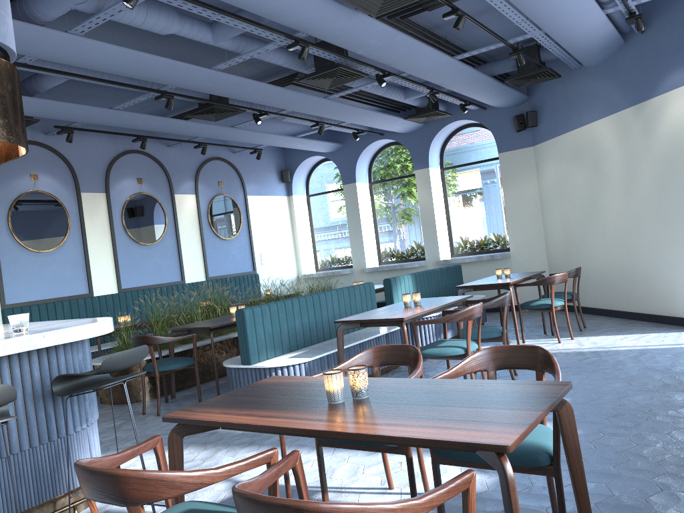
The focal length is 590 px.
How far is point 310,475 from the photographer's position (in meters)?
3.61

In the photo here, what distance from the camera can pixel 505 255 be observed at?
32.5 feet

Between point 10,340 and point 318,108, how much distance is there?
6.04 m

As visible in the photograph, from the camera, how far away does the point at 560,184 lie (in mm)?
9022

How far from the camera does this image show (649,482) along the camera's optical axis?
295 cm

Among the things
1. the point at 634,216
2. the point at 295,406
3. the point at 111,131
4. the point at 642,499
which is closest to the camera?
the point at 295,406

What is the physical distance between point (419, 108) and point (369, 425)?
865cm

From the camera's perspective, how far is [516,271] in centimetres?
997

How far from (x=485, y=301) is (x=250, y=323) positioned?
7.41 feet

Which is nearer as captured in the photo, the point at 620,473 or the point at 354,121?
the point at 620,473

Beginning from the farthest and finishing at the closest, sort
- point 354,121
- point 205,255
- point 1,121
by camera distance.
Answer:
point 205,255 → point 354,121 → point 1,121

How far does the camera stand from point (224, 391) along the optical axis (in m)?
6.40

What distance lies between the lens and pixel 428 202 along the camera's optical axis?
35.4ft

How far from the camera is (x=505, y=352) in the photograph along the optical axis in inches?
111

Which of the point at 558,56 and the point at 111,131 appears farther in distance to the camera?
the point at 111,131

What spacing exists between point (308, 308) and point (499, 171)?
233 inches

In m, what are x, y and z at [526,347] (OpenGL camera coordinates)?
(0.86, -0.42, -2.76)

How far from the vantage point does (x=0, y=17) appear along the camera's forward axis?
3500 millimetres

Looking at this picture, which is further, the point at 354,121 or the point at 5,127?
the point at 354,121

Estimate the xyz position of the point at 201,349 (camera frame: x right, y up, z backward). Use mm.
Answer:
(-1669, -1098, -7031)

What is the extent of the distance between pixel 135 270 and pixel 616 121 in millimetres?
7237

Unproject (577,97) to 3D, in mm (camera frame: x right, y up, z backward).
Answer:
(3315, 2243, -8339)

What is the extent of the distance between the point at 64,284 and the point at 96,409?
513 cm
